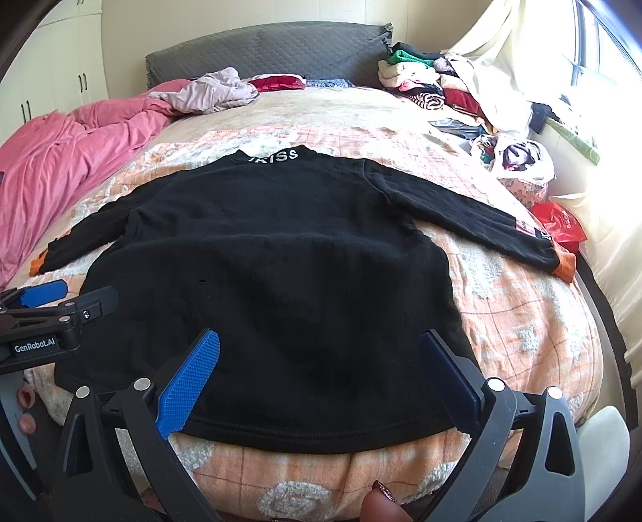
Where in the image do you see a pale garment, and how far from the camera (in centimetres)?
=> <209, 92>, 88.1 cm
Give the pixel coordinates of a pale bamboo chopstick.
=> not visible
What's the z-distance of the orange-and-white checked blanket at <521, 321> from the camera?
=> 19.4 cm
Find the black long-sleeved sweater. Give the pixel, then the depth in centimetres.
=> <272, 257>, 23.3 cm
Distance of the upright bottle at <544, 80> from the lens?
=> no upright bottle visible
